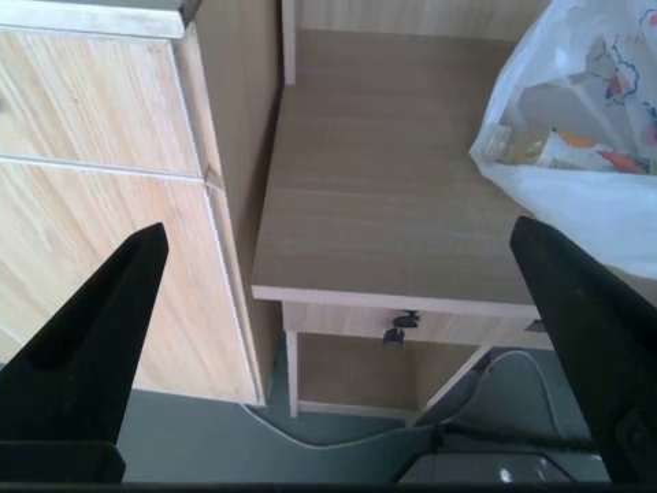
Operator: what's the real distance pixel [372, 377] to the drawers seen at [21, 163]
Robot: About 31.6 in.
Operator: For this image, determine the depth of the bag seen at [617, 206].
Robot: About 17.4 in.
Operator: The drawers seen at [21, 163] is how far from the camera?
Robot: About 15.2 in.
